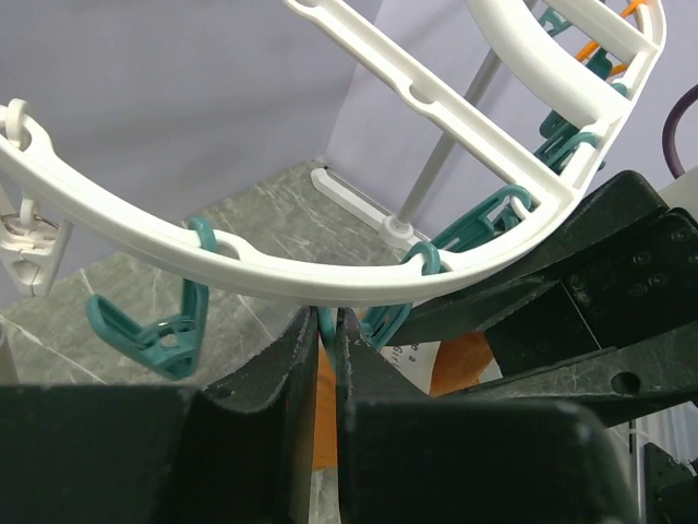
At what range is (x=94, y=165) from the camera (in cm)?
43.0

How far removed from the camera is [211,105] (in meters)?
0.522

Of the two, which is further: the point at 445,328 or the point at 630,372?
the point at 445,328

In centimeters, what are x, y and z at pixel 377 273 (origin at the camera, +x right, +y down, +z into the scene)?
(0.8, 0.2, 11.5)

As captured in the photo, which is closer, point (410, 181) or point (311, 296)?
point (311, 296)

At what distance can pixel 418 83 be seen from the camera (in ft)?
0.550

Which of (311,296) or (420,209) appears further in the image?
(420,209)

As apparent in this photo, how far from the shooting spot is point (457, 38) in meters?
0.677

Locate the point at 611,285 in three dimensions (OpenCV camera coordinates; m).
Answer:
(0.105, 0.008, 0.169)

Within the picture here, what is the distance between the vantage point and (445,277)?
12.0cm

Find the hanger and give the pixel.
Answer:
(274, 276)

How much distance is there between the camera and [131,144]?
1.492 ft

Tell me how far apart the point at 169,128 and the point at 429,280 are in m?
0.462

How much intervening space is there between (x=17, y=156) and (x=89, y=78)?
34.1cm

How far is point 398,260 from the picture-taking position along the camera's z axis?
0.727m

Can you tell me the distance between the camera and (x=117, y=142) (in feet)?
1.437

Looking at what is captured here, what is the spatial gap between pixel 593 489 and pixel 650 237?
0.534ft

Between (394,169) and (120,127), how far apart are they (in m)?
0.526
